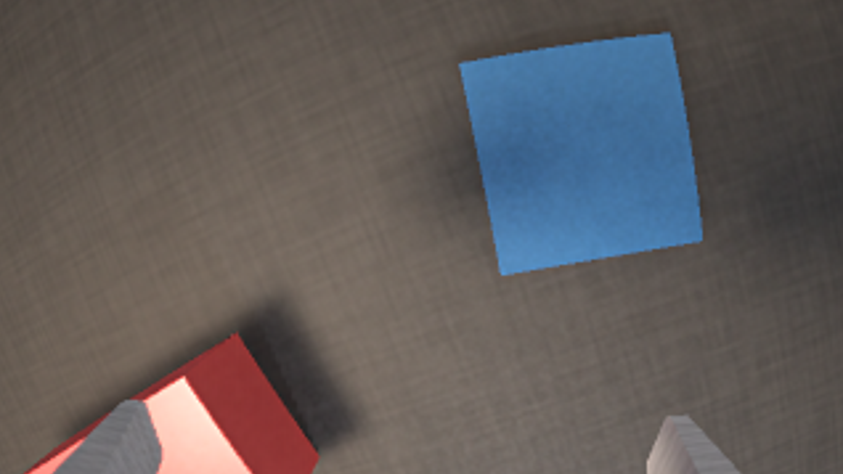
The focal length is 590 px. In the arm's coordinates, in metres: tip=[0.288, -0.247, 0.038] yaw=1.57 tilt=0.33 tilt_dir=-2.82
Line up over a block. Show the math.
Block: pixel (210, 459)
Where the gripper would land: (438, 310)
Error right in the image ≈ -0.069 m
Error up in the image ≈ -0.042 m
Image right, in the arm's axes = (cos(yaw), sin(yaw)) = (cos(1.57), sin(1.57)) = (0.001, 1.000)
Image up, in the arm's axes = (-sin(yaw), cos(yaw)) = (-1.000, 0.001)
Move = error right · image right + error up · image up = -0.069 · (0.001, 1.000) + (-0.042) · (-1.000, 0.001) = (0.042, -0.069) m
Goal = tip + move = (0.288, -0.247) + (0.042, -0.069) = (0.330, -0.316) m
Length of the move = √(0.042² + (-0.069)²) = 0.081 m
Lined up before moving (within 0.02 m)? 0.081 ≥ 0.02, so no
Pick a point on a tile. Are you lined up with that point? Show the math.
Tile: pixel (584, 152)
Where the gripper would land: (438, 310)
Error right in the image ≈ 0.046 m
Error up in the image ≈ 0.057 m
Image right, in the arm's axes = (cos(yaw), sin(yaw)) = (cos(1.57), sin(1.57)) = (0.001, 1.000)
Image up, in the arm's axes = (-sin(yaw), cos(yaw)) = (-1.000, 0.001)
Move = error right · image right + error up · image up = 0.046 · (0.001, 1.000) + 0.057 · (-1.000, 0.001) = (-0.057, 0.046) m
Goal = tip + move = (0.288, -0.247) + (-0.057, 0.046) = (0.231, -0.201) m
Length of the move = √((-0.057)² + 0.046²) = 0.073 m
Lined up (within 0.02 m)? 0.073 ≥ 0.02, so no
